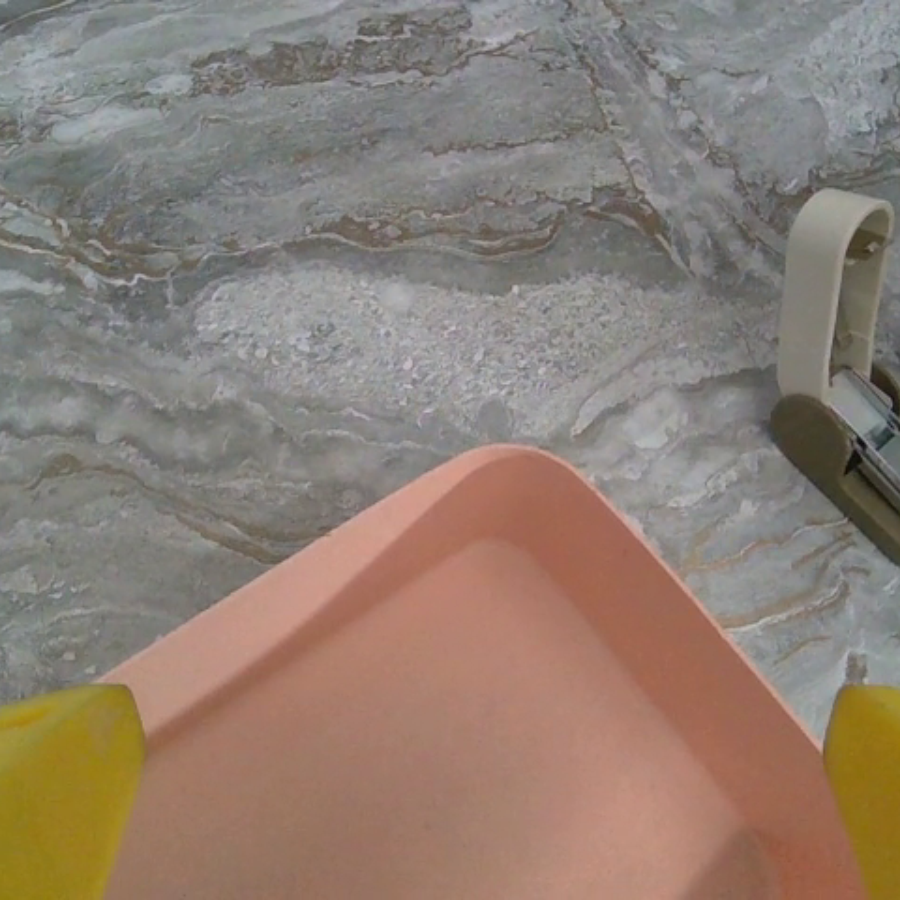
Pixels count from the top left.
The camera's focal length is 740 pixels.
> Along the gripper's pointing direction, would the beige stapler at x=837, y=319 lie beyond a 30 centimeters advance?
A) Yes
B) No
B
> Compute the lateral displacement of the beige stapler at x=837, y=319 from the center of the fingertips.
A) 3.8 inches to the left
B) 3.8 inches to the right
B
